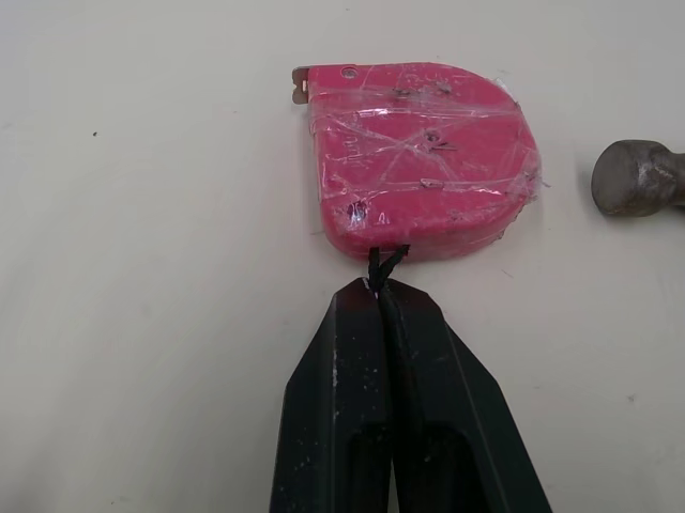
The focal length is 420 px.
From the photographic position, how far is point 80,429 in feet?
0.281

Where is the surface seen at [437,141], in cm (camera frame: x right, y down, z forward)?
(2.4, -3.1, 10.8)

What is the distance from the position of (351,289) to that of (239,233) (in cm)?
3.6

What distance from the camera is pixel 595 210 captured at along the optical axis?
0.114 meters

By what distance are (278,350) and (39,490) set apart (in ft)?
0.171

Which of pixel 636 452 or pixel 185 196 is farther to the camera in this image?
pixel 185 196

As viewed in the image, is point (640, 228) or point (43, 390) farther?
point (640, 228)

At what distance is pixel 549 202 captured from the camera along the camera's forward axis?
0.114 metres

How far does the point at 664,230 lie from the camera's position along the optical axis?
0.367 feet

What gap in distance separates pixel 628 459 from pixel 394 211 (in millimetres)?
71

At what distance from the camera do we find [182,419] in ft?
0.286

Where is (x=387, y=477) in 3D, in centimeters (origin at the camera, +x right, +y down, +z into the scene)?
(0.7, 3.2, 6.1)

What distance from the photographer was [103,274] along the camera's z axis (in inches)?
4.08

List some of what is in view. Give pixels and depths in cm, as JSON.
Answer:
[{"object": "pink tape measure", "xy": [424, 159], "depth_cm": 10.5}]

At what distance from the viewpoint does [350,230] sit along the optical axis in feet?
0.313

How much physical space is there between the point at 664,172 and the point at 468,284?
0.062m

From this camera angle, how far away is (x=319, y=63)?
14.2 cm
